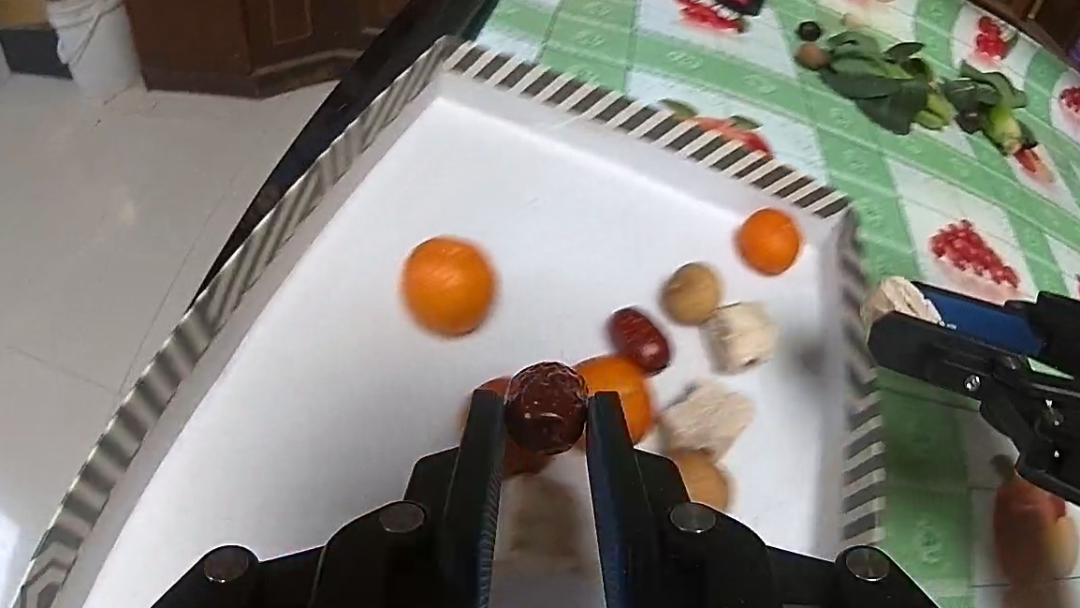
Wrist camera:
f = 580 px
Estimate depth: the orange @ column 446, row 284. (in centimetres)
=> ~18.9 centimetres.
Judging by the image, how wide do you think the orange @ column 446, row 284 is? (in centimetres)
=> ~3.2 centimetres.
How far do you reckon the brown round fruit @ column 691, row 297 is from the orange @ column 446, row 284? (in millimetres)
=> ~94 millimetres.
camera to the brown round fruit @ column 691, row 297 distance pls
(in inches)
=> ~8.6 inches.
